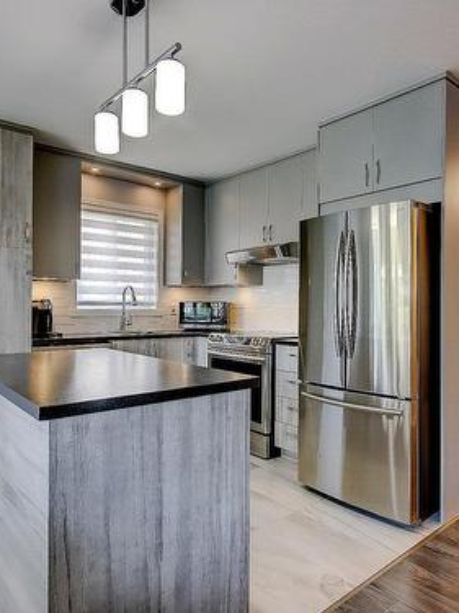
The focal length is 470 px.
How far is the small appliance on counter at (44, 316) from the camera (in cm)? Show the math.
Opposite edges: (40, 299), (44, 339)
Physical size ≈ 33.9 cm
Size in the image = √((44 - 40)² + (339 - 299)²) = 40 px
Depth = focal length × physical size / size in the image = 470 × 33.9 / 40 = 398.3 cm
